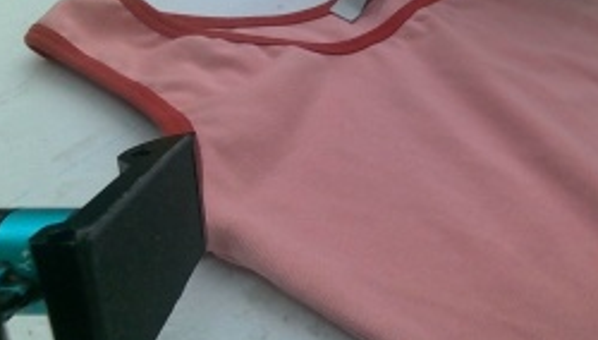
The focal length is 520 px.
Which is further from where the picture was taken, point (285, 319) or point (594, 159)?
point (594, 159)

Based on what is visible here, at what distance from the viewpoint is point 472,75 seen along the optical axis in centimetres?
22.0

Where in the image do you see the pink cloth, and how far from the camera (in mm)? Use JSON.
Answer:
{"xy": [431, 166], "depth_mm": 180}

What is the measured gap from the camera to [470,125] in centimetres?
19.5

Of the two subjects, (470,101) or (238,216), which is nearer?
(238,216)

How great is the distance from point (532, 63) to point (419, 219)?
0.358ft

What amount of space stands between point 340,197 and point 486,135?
64mm

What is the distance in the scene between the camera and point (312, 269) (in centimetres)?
15.1

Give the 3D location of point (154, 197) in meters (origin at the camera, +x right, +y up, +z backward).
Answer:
(-0.021, -0.004, -0.081)

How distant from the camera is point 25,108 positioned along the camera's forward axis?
0.221 meters

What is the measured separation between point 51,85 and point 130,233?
183mm

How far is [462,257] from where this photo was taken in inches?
5.95

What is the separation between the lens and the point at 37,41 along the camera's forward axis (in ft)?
0.768

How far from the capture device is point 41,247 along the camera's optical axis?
2.59 inches

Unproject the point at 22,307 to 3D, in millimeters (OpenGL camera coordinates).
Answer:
(-35, -18, -72)

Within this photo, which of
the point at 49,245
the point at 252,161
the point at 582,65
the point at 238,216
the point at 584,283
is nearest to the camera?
the point at 49,245

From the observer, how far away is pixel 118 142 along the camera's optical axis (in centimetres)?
20.1
